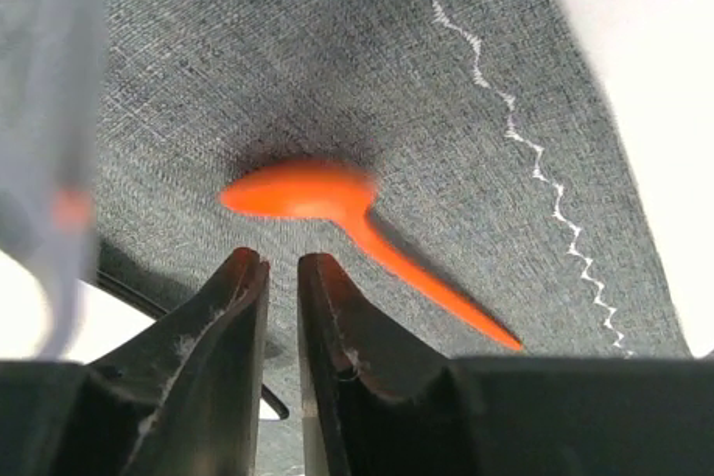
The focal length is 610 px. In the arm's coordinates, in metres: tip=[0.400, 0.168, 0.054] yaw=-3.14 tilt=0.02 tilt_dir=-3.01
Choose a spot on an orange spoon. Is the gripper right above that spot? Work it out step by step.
Orange spoon: pixel (304, 190)
Where the gripper would land: (280, 175)
Offset right in the image ≈ 0.007 m
Offset up in the image ≈ -0.004 m
Image right, in the arm's axes = (cos(yaw), sin(yaw)) = (cos(-3.14), sin(-3.14)) = (-1.000, -0.002)
Image up, in the arm's axes = (-sin(yaw), cos(yaw)) = (0.002, -1.000)
Move = offset right × image right + offset up × image up = 0.007 × (-1.000, -0.002) + (-0.004) × (0.002, -1.000) = (-0.007, 0.004) m
New position = tip + move = (0.400, 0.168) + (-0.007, 0.004) = (0.393, 0.172) m
Distance to move = √((-0.007)² + 0.004²) = 0.008 m
Lined up (within 0.02 m)? 0.008 < 0.02, so yes
